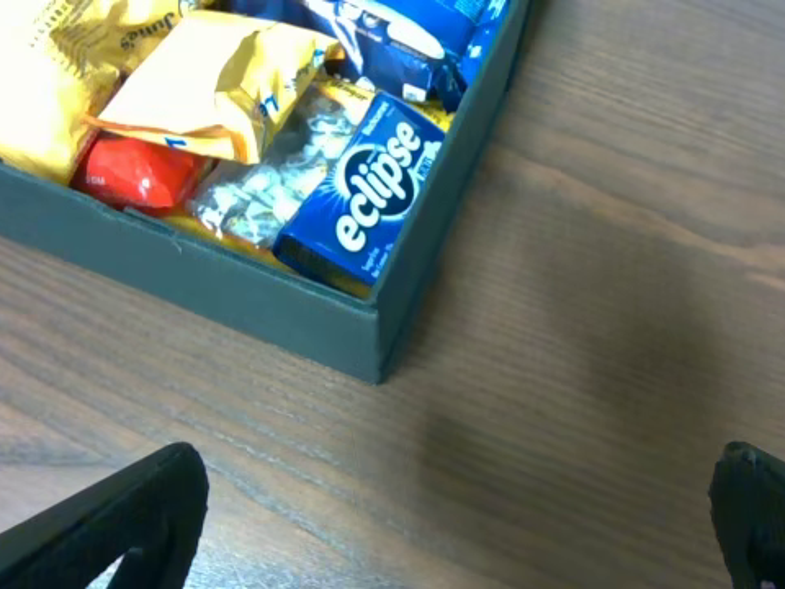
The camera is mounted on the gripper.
* **the red bag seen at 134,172 offset from the gripper tips along pointing direction:** 11 centimeters
* **pre-approach end effector alignment for the red bag:** 11 centimeters to the left, 3 centimeters up
* **sideways alignment to the yellow packet seen at 206,97:** 8 centimeters to the left
* **TCP approach offset of the yellow packet seen at 206,97:** 11 centimeters
